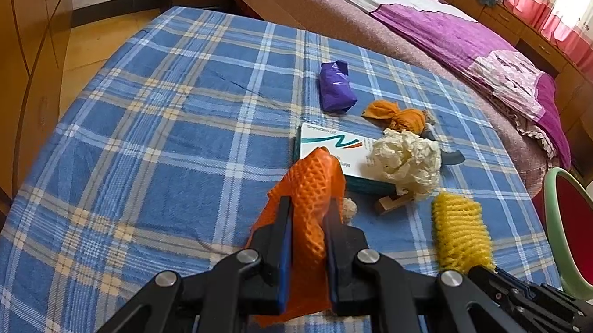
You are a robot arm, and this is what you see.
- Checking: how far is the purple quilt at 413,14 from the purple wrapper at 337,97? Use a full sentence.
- The real-world distance between the purple quilt at 413,14 and the purple wrapper at 337,97 is approximately 88.6 cm.
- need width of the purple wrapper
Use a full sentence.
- A gripper closing on the purple wrapper needs an opening of about 3.3 cm.
